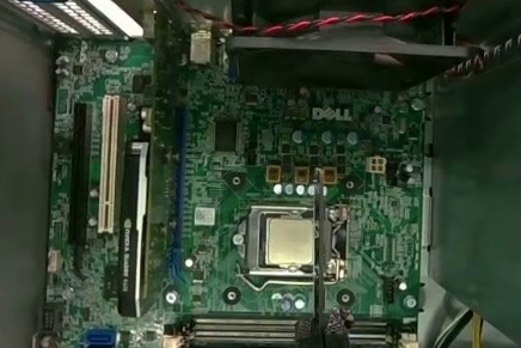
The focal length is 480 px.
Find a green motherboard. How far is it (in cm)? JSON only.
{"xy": [188, 170], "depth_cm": 31.0}
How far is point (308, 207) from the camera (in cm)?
30.9
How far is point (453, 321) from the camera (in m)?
0.309
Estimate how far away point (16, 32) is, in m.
0.265
